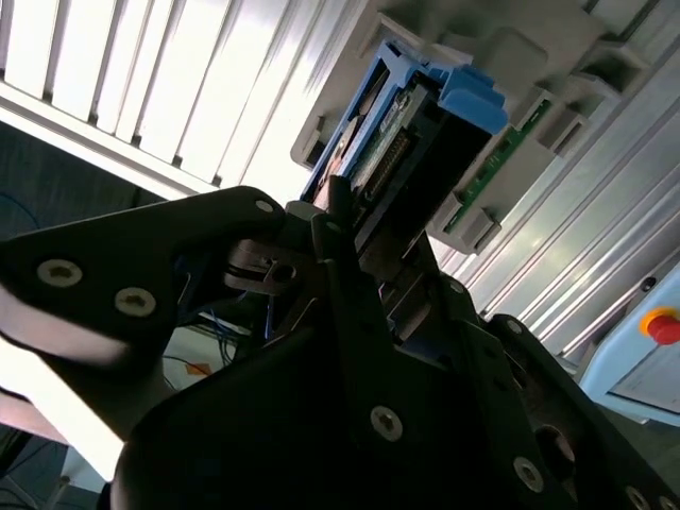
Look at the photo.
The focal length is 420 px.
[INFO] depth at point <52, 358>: 66 millimeters
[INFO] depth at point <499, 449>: 71 millimeters
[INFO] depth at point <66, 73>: 354 millimeters
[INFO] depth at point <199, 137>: 380 millimeters
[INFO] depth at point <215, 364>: 1463 millimeters
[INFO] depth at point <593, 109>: 353 millimeters
